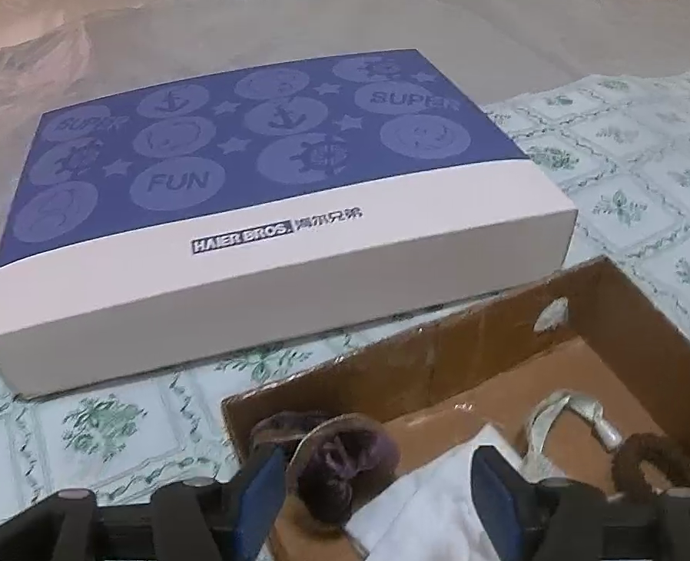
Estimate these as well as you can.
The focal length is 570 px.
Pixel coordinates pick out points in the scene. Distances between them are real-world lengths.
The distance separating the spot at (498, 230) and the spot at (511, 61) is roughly 41cm.
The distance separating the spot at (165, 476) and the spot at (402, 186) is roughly 21cm.
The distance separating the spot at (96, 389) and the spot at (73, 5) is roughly 107cm.
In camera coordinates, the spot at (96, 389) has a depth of 31cm.
